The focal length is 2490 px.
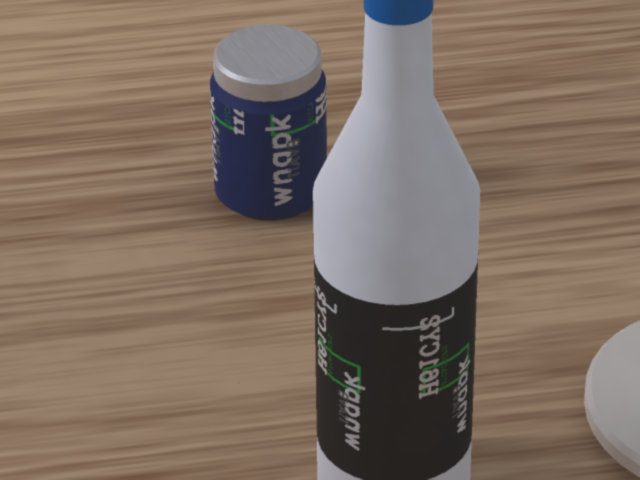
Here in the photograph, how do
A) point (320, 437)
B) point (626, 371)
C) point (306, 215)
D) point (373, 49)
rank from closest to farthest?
point (373, 49) < point (320, 437) < point (626, 371) < point (306, 215)

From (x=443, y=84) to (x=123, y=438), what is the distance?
370 mm

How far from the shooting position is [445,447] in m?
1.187

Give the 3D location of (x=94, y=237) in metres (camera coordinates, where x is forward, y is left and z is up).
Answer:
(1.415, 0.128, 0.001)

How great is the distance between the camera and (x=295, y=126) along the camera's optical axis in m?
1.384

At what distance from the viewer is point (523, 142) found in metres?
1.485

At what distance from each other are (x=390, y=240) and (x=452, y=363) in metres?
0.086

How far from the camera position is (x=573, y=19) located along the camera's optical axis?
159.4 centimetres

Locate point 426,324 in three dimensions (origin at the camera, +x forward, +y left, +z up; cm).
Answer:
(113.4, -4.8, -3.8)

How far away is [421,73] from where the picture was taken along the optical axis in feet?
3.544

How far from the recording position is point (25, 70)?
5.096 ft

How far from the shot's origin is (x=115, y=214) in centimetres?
143.2

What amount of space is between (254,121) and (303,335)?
0.125 metres

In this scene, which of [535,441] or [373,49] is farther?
[535,441]

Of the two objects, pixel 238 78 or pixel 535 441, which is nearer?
pixel 535 441

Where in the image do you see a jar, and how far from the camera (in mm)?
[268,121], 1377 mm

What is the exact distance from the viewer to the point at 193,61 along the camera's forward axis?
61.40 inches

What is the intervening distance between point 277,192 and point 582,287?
18.0cm
